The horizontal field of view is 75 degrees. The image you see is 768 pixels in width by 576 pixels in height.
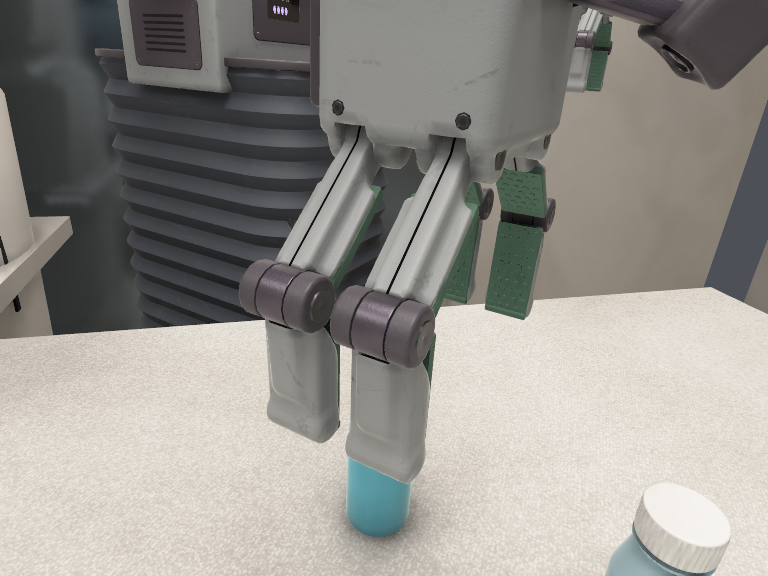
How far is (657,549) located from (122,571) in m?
0.294

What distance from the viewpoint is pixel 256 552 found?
31.9 centimetres

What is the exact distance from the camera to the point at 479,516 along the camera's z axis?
355 mm

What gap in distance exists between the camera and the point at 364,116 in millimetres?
139

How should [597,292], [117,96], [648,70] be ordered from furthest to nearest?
[597,292] → [648,70] → [117,96]

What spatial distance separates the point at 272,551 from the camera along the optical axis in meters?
0.320

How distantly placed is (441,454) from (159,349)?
0.318 m

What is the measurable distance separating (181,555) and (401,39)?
0.325m

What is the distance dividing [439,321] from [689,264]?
211.4 centimetres

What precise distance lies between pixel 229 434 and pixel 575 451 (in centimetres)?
29.1

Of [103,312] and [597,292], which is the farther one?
[597,292]

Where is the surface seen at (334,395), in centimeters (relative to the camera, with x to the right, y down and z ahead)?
(-1.5, 3.3, 15.2)

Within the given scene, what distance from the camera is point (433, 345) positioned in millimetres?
130

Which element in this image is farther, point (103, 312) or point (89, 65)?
point (103, 312)

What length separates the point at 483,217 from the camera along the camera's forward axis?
241mm

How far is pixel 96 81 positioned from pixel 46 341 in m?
1.129

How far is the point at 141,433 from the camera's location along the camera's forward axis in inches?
16.26

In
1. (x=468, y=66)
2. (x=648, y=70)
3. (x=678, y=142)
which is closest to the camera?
(x=468, y=66)

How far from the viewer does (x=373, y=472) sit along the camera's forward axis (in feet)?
1.017

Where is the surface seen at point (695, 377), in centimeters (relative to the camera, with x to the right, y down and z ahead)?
(33.6, 9.7, 54.1)

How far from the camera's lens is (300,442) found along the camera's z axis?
0.414 m

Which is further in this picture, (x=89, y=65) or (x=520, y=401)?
(x=89, y=65)

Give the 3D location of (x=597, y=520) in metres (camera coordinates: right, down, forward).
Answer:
(0.152, 0.166, 0.357)
